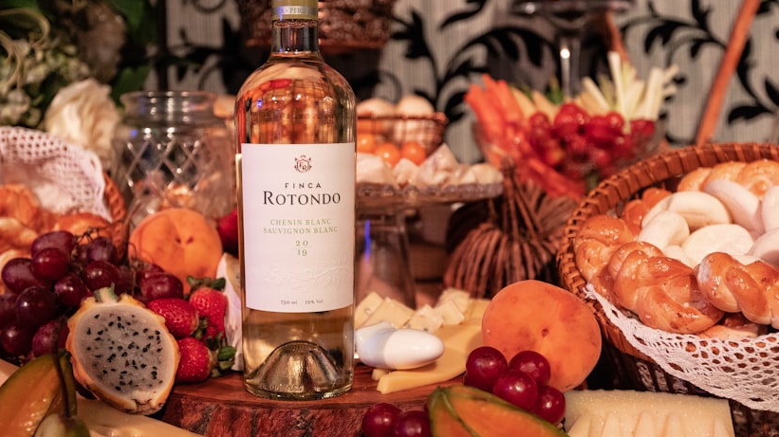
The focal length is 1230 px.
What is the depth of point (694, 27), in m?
1.247
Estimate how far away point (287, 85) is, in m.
0.746
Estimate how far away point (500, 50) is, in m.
1.268
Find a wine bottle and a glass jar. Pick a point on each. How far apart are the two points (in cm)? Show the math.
Wine bottle: pixel (296, 196), depth ≈ 73.5 cm
Glass jar: pixel (174, 154), depth ≈ 100.8 cm
Offset across the image ≈ 10.6 cm
Depth offset = 100.8 − 73.5 = 27.3 cm
Distance = √(offset across the image² + depth offset²) = √(10.6² + 27.3²) = 29.3 cm
